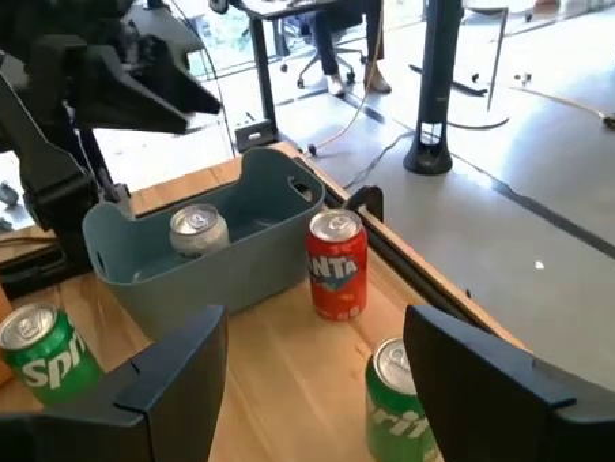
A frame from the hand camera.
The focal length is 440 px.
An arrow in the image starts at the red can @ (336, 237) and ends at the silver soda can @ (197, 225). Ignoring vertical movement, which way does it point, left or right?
left
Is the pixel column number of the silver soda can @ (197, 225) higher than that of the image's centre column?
no
